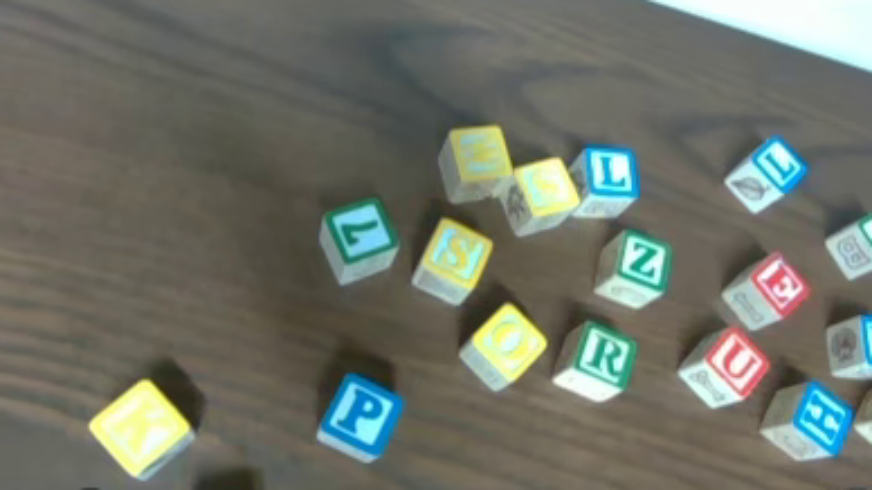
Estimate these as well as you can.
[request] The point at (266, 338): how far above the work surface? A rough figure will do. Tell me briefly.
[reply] The point at (266, 338) is 0 centimeters above the work surface.
